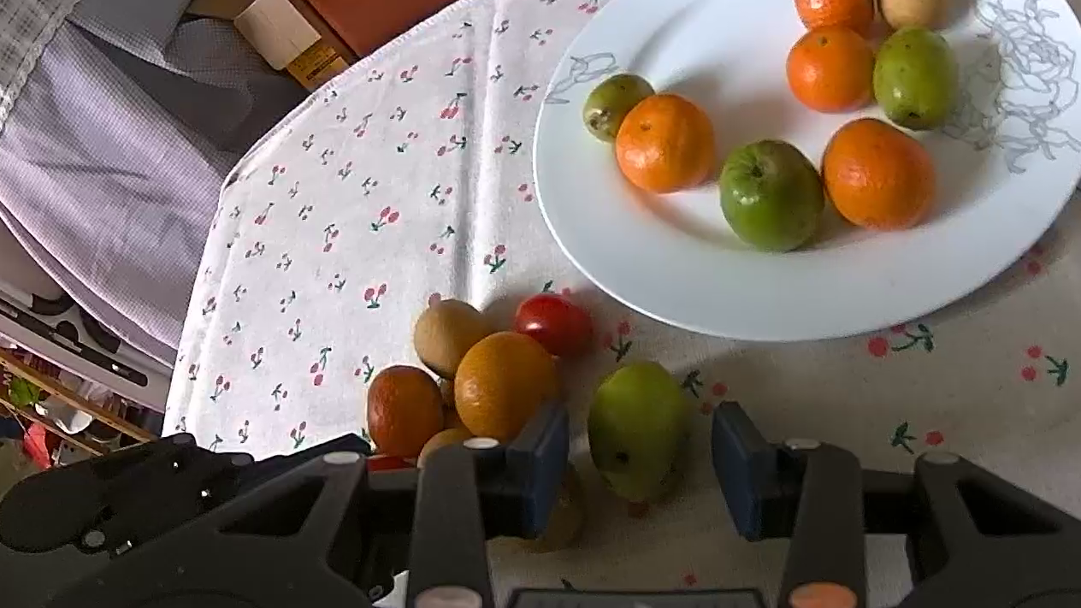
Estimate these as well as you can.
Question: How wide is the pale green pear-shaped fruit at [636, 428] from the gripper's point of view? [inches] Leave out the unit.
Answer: 1

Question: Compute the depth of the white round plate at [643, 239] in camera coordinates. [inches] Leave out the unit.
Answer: 8

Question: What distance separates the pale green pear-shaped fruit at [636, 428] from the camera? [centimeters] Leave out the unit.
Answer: 14

